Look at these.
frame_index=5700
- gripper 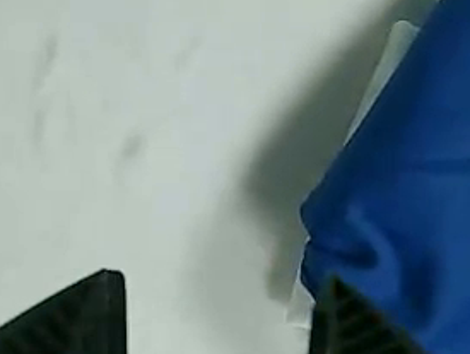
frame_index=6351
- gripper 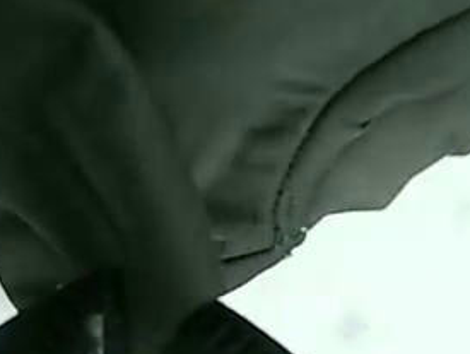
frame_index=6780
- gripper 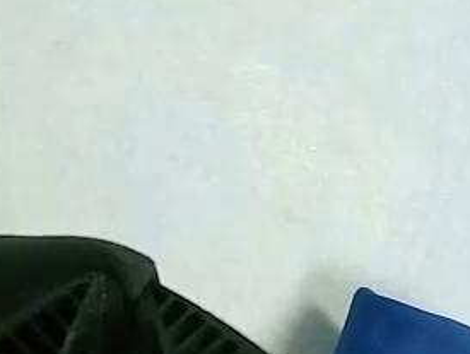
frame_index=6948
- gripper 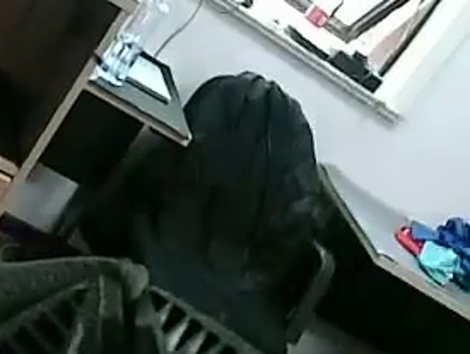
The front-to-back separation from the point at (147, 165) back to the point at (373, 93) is 32 centimeters.
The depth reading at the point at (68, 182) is 213 centimeters.
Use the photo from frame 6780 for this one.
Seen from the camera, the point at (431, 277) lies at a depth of 27 centimeters.
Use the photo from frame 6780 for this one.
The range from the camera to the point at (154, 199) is 24 centimeters.
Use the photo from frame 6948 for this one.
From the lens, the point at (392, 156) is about 236 centimeters away.
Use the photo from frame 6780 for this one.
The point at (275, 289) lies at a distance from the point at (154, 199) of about 5 centimeters.
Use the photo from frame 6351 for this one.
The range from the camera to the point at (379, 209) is 16 centimeters.
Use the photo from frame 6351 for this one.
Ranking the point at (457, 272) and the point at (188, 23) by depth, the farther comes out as the point at (457, 272).
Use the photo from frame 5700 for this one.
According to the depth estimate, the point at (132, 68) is 27 centimeters from the camera.
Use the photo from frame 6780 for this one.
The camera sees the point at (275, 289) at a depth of 25 centimeters.
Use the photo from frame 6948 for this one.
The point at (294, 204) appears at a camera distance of 191 centimeters.
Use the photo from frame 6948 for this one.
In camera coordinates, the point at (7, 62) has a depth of 155 centimeters.
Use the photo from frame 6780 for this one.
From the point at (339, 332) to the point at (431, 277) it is 4 centimeters.
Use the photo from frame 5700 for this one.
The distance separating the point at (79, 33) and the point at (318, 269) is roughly 11 centimeters.
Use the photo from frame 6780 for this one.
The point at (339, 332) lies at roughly 25 centimeters from the camera.
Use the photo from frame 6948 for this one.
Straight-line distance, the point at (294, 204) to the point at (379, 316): 54 centimeters.
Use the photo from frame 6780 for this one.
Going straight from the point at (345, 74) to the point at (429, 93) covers 4 centimeters.
